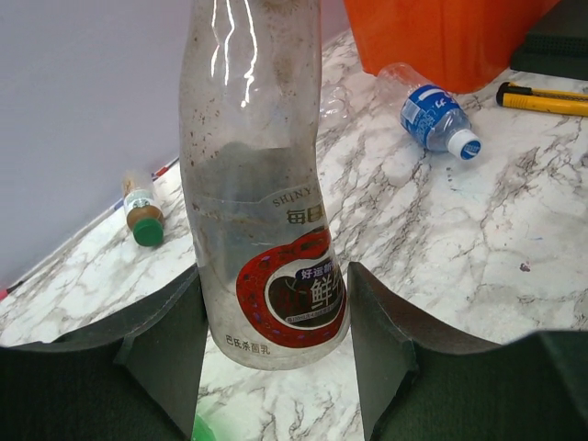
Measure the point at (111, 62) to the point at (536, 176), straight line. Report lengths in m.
0.622 meters
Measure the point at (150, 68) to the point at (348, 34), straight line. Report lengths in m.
0.433 meters
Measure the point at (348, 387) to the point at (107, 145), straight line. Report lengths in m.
0.556 meters
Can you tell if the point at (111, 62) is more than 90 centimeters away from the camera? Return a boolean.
false
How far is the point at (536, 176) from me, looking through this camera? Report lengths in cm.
39.3 centimeters
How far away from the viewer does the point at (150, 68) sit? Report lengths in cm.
60.7 centimeters
